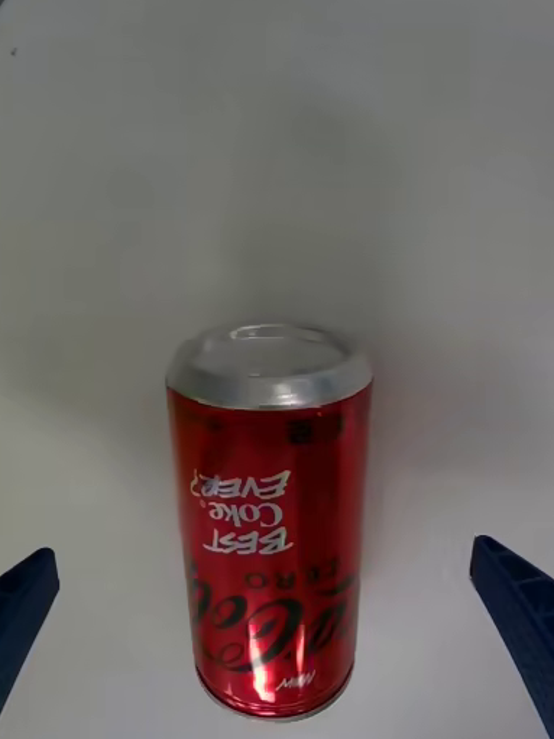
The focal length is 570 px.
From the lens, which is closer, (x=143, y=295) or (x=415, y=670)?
(x=143, y=295)

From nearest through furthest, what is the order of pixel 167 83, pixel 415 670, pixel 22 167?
pixel 167 83, pixel 22 167, pixel 415 670

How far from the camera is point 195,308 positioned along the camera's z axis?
17.7cm

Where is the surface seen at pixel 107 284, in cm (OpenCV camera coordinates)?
(-5.5, -2.7, 18.3)

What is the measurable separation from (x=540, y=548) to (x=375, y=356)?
0.258 feet

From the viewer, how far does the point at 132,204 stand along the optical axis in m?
0.17

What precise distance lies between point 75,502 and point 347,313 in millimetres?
136

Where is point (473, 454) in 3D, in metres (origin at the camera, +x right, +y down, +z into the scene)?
(0.058, 0.025, 0.168)

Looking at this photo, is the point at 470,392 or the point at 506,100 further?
the point at 470,392

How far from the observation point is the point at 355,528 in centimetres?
15.0

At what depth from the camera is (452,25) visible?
13.3 cm

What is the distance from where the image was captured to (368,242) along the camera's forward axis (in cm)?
15.5

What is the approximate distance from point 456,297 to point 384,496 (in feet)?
0.22

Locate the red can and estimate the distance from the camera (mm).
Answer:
(269, 517), 135 mm

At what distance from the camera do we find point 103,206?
174 mm

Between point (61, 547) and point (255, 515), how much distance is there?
138 millimetres

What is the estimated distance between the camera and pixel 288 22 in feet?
0.47

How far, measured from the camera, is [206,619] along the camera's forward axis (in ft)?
0.51
